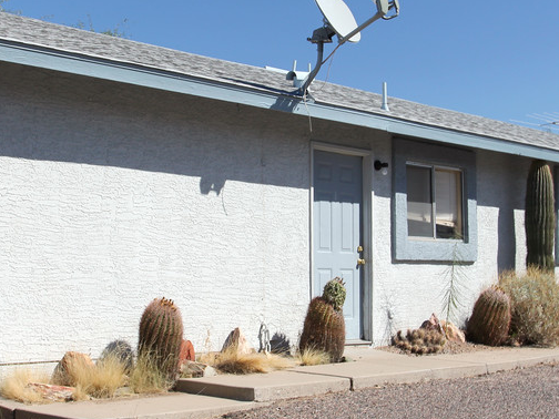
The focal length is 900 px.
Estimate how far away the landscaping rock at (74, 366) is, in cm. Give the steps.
Edge pixels: (55, 383), (85, 353)
Real size ≈ 37.1 cm
Size in the image = sqrt((85 - 55)^2 + (383 - 353)^2) = 42 px
Depth = focal length * real size / size in the image = 900 * 37.1 / 42 = 795.0 cm
